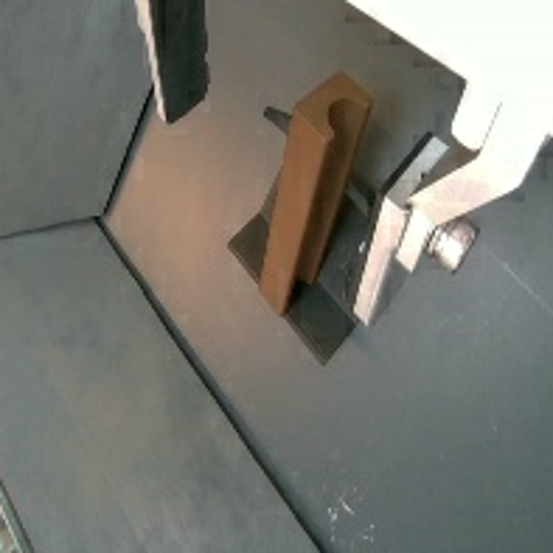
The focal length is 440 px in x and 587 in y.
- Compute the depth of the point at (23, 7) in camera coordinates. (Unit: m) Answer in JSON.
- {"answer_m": 0.417}
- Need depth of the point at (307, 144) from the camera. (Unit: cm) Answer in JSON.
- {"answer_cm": 26.2}
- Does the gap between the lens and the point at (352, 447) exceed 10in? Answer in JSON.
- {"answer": true}
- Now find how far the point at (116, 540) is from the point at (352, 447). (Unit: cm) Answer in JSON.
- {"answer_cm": 23.0}
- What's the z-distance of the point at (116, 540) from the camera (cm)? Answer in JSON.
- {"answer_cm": 40.4}
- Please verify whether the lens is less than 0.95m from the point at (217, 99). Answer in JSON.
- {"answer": true}
